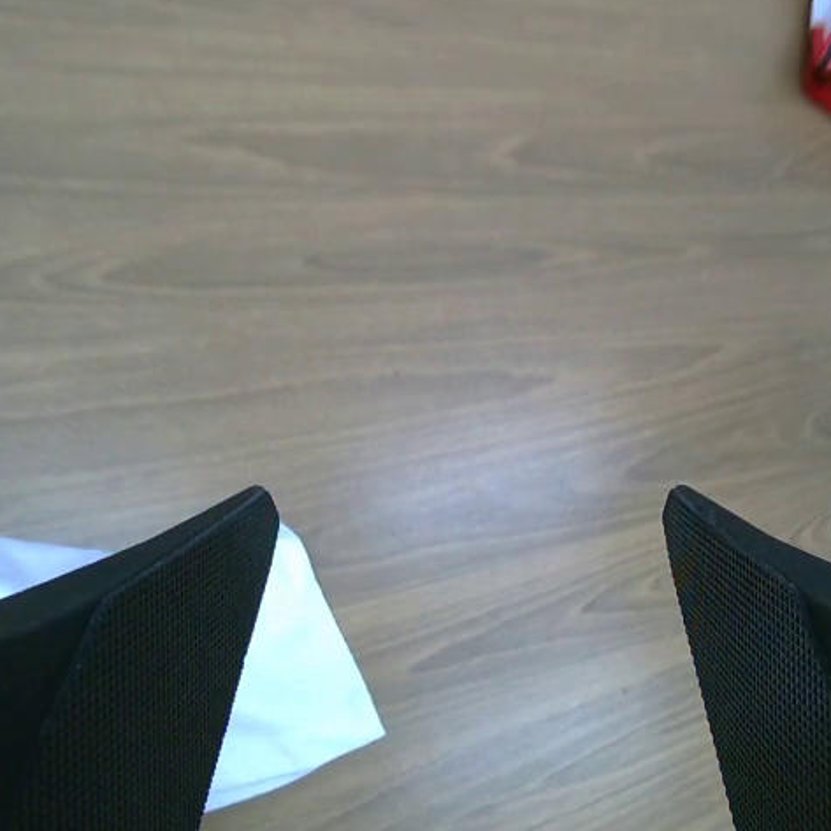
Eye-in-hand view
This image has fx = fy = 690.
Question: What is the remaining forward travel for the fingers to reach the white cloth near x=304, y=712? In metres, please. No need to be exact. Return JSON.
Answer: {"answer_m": 0.01}

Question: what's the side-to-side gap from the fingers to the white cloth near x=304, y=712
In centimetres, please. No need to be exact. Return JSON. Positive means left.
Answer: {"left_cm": 8}

